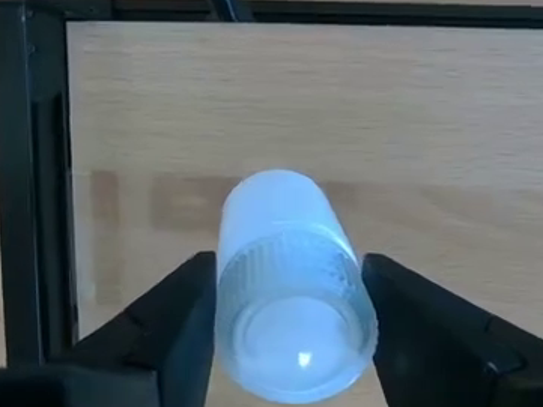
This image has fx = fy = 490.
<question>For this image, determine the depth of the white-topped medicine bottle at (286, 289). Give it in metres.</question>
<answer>The white-topped medicine bottle at (286, 289) sits about 0.094 m away.</answer>
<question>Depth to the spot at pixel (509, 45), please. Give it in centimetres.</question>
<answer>Looks like 14.5 cm.</answer>
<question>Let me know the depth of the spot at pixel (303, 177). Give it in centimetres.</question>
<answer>Depth: 14.1 cm.</answer>
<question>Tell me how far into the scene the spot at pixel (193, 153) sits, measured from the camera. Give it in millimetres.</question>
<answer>Maybe 155 mm.</answer>
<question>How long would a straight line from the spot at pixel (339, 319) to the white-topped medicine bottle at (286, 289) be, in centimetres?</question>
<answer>1.2 cm</answer>
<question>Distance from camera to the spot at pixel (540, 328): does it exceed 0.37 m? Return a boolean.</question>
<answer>false</answer>
